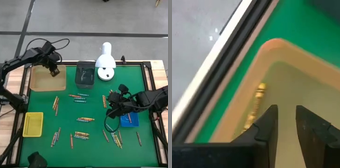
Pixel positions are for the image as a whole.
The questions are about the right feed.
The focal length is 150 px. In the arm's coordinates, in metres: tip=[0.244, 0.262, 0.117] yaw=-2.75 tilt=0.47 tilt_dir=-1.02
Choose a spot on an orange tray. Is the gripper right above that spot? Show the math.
Orange tray: at (323, 65)
Going straight down, the gripper lands at: (287, 106)
Gap right in the picture ~ 0.044 m
Gap up in the picture ~ 0.048 m
Picture right, in the arm's axes = (cos(yaw), sin(yaw)) = (cos(-2.75), sin(-2.75)) = (-0.924, -0.382)
Picture up, in the arm's axes = (-sin(yaw), cos(yaw)) = (0.382, -0.924)
Move = gap right * picture right + gap up * picture up = 0.044 * (-0.924, -0.382) + 0.048 * (0.382, -0.924) = (-0.022, -0.061) m
Target = tip + move = (0.244, 0.262) + (-0.022, -0.061) = (0.222, 0.201) m
Distance to move = sqrt((-0.022)**2 + (-0.061)**2) = 0.065 m
Lined up (within 0.02 m)? 0.065 >= 0.02, so no
